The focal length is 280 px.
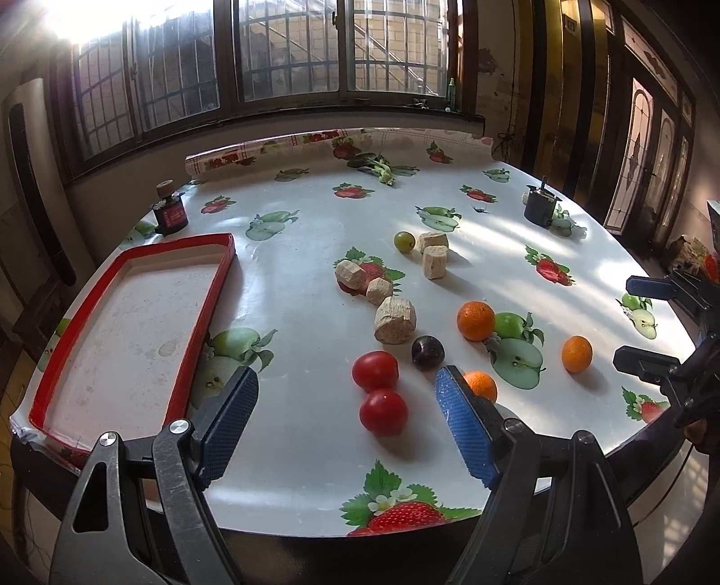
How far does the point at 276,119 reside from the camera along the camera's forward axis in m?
1.185

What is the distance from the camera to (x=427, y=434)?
0.571 feet

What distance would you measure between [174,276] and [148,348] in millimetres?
122

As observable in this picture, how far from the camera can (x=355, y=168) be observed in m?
0.619

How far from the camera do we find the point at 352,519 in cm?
12.4

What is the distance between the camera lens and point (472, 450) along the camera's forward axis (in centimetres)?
7.3

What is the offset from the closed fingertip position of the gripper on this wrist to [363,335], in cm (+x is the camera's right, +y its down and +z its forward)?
(1.6, 0.1, 11.5)

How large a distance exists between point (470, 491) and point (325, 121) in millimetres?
1495

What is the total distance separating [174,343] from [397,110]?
56.98 inches

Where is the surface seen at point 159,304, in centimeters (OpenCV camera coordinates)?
(-22.3, 1.1, 27.7)

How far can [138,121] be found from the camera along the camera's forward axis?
3.585 ft

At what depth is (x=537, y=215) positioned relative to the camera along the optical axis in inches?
16.10

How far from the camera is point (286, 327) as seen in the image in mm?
255

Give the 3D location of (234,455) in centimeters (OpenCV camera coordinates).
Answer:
(-7.9, 11.4, 16.2)

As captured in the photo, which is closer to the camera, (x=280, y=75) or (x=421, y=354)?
(x=421, y=354)

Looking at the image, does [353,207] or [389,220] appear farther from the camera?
[353,207]

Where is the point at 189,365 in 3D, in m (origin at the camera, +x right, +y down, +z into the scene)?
(-0.127, 0.057, 0.194)

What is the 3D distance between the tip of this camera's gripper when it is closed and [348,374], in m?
0.090

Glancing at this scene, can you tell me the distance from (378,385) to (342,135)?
0.616 m

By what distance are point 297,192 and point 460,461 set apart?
50.0cm

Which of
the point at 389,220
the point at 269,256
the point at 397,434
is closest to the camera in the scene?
the point at 397,434

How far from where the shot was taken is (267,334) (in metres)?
0.248

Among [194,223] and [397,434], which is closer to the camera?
[397,434]

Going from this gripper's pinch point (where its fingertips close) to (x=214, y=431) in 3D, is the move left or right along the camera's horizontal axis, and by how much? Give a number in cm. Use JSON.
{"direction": "left", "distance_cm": 4.0}

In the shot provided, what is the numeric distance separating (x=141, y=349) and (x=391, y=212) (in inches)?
15.67

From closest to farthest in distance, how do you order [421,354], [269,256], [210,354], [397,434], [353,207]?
[397,434], [421,354], [210,354], [269,256], [353,207]

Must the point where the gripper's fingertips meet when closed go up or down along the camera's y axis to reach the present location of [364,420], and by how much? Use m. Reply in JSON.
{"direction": "down", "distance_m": 0.046}
